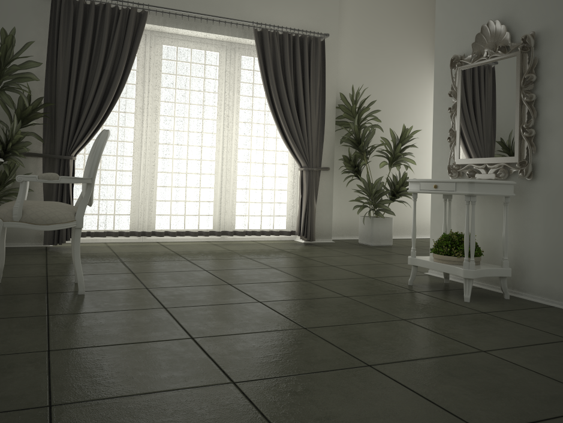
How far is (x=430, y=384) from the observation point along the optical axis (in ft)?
6.71

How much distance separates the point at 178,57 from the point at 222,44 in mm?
553

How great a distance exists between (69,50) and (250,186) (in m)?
2.53

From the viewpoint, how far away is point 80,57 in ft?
17.9

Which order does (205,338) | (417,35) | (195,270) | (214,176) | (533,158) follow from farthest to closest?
(417,35), (214,176), (195,270), (533,158), (205,338)

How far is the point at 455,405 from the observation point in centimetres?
186

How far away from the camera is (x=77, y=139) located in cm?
534

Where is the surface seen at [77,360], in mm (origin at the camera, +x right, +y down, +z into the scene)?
(-816, 591, 2162)

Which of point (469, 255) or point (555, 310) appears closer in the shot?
point (555, 310)

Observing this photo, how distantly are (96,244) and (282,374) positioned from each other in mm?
4316

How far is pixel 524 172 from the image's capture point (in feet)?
11.9

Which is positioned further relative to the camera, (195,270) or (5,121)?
(5,121)

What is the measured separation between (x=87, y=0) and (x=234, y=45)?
1702 millimetres

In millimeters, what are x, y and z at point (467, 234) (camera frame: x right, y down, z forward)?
(1234, 152, 3538)

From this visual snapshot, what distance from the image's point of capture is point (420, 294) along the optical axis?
3720 mm

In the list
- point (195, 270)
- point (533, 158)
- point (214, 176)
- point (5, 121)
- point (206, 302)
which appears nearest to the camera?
point (206, 302)

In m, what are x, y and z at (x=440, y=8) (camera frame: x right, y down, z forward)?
(1.38, -1.76, 4.47)

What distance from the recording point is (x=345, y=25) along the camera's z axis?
23.7ft

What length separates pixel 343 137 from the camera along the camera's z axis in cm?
656

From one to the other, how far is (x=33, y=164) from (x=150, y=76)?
155 cm

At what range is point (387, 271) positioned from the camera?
4.70 metres

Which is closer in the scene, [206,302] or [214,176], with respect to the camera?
[206,302]

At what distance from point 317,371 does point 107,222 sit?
13.8 ft
